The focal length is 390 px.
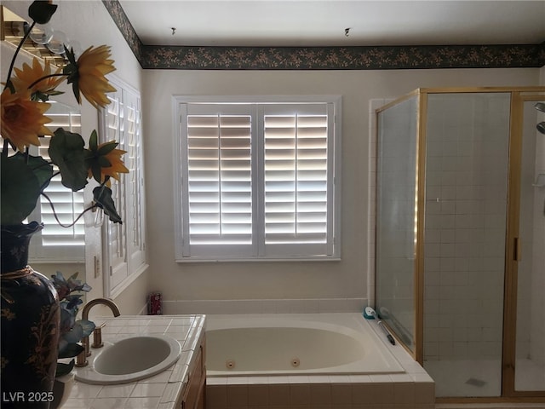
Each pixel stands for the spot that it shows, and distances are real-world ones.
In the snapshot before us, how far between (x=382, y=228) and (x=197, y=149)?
57.7 inches

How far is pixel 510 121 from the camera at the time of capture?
2.35 meters

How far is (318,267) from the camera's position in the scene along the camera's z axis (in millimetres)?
2938

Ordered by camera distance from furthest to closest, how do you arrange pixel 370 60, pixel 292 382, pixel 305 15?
pixel 370 60, pixel 305 15, pixel 292 382

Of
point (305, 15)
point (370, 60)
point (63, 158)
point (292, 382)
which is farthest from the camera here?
point (370, 60)

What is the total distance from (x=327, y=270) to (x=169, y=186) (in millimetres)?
1350

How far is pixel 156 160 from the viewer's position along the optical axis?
285 centimetres

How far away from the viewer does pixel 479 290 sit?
251cm

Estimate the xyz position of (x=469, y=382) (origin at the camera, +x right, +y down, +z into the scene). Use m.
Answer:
(1.22, 1.10, 2.40)

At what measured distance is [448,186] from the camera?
2523 millimetres

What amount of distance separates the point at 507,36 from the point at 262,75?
5.64 ft

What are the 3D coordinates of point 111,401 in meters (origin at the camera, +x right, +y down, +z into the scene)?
(-0.46, 0.56, 1.10)

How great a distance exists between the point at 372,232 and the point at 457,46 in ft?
4.90

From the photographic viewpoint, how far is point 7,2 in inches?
47.0

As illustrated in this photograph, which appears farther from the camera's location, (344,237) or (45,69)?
(344,237)

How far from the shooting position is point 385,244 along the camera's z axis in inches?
109

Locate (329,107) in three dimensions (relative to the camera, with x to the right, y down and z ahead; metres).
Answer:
(0.42, -0.71, 2.83)

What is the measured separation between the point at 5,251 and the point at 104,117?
1407mm

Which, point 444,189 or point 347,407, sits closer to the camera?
point 347,407

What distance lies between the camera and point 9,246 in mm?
717

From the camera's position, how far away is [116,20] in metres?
2.17

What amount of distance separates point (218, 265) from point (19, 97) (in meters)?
2.37

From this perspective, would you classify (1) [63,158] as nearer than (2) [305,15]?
Yes
